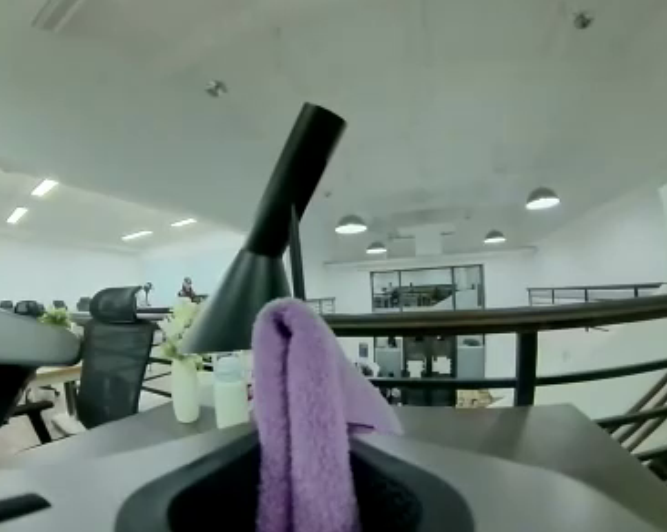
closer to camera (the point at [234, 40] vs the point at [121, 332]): the point at [121, 332]
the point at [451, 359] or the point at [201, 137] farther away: the point at [451, 359]
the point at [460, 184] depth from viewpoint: 4.79 meters
